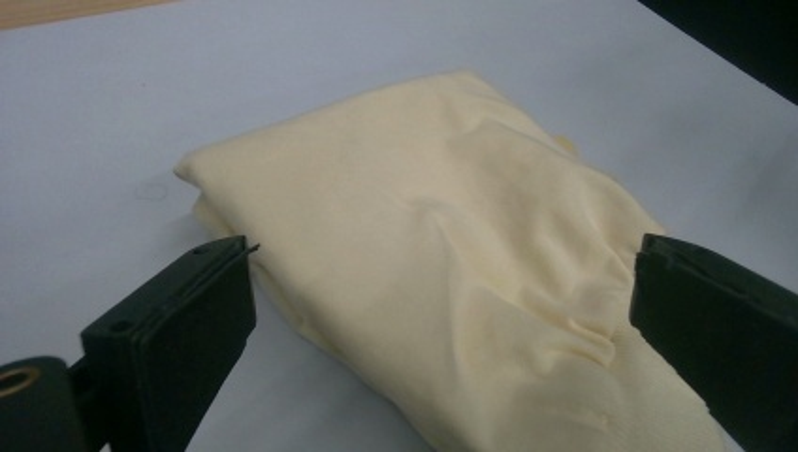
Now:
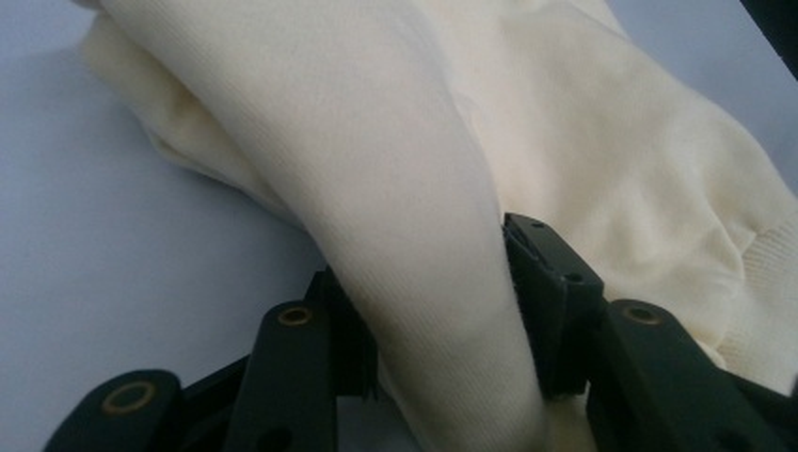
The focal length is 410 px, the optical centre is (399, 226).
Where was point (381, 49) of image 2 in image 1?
[358, 193]
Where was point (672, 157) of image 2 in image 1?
[568, 214]
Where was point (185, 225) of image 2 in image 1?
[267, 309]
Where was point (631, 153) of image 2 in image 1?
[541, 216]
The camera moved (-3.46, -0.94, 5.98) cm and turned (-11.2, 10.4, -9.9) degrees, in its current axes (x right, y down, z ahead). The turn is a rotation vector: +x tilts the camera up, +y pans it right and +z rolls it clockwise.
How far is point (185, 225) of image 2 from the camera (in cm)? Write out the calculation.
Match in image 1: (267, 309)
Lens distortion: small
Without the rotation = (267, 309) rotated by (11.2, -10.4, 9.9) degrees = (175, 199)
Parallax in y = 199 - 225 = -26 px
Pixels from centre = 199 - 226 = -27 px
Depth = (focal length * move down - pixels from centre * move ahead) / parallax = (410 * (-0.94) - (-27) * 5.98) / (-26) = (-385.4 - (-161.46)) / (-26) = -223.94 / (-26) = 8.6 cm
